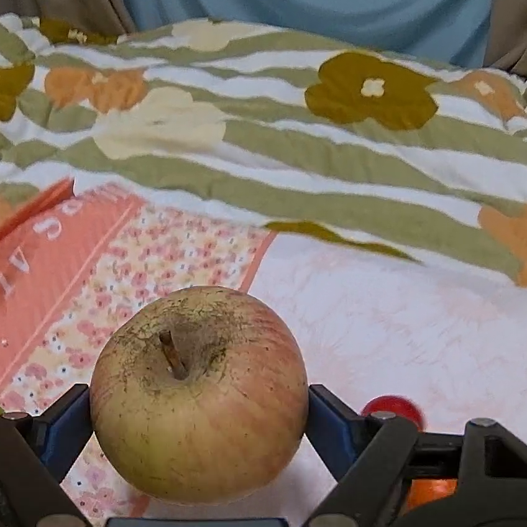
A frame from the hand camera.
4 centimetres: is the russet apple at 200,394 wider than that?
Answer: Yes.
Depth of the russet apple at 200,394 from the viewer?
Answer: 11 centimetres.
